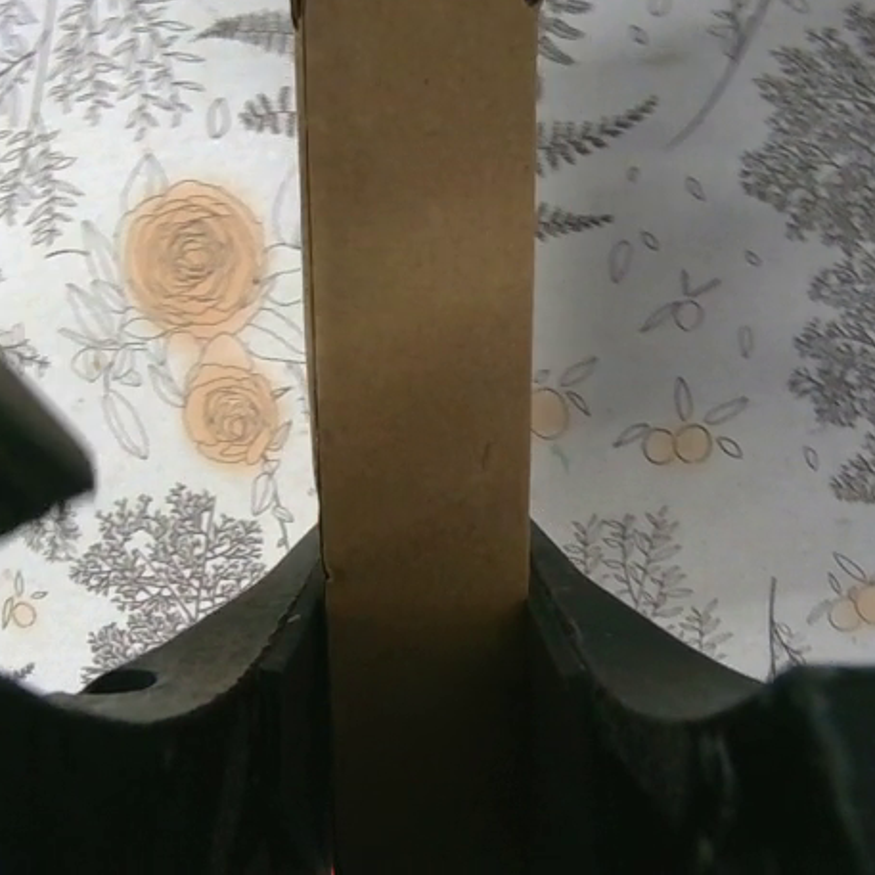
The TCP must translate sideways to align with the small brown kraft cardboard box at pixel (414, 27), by 1 millimetre to the left.
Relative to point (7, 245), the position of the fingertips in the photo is lower.
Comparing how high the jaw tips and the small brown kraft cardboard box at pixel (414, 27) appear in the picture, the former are lower.
